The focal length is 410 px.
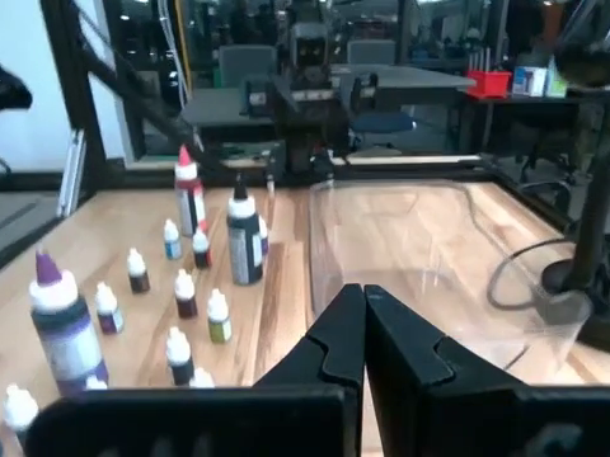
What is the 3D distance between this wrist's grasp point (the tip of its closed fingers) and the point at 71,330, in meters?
0.272

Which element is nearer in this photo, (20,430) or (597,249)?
(20,430)

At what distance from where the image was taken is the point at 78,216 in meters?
0.627

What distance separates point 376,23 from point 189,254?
295.3 centimetres

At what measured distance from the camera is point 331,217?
610mm

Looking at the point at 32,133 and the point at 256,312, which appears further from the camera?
the point at 32,133

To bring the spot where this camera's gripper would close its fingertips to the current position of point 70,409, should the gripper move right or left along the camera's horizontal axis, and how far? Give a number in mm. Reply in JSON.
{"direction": "left", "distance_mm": 37}

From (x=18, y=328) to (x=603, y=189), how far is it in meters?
0.548

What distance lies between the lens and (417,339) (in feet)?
0.237

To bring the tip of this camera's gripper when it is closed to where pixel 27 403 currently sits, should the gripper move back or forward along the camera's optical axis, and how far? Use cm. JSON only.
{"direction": "forward", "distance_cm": 17.4}

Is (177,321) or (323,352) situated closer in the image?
(323,352)

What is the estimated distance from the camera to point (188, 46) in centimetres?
308.3

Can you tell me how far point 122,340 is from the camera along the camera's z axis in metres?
0.382

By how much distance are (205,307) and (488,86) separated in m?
2.280

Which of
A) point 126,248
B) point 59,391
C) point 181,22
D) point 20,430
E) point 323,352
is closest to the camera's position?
point 323,352

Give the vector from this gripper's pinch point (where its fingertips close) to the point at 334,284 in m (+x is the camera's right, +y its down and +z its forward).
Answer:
(0.017, 0.044, 0.347)

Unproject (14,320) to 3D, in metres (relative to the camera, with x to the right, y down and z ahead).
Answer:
(-0.281, 0.090, 0.411)

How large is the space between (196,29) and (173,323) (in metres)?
3.144

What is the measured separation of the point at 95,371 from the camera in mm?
325

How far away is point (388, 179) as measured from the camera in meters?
0.801

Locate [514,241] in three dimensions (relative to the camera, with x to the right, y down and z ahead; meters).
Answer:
(0.279, 0.018, 0.532)

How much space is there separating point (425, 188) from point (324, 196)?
0.583 feet

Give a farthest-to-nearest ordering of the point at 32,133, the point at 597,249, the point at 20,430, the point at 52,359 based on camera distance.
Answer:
the point at 32,133 > the point at 597,249 > the point at 52,359 > the point at 20,430

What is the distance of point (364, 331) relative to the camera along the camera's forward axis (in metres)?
0.080

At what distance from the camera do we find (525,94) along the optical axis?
2.166m

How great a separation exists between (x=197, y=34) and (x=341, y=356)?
11.240ft

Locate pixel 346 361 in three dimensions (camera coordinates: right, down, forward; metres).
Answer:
(0.007, 0.021, 0.065)
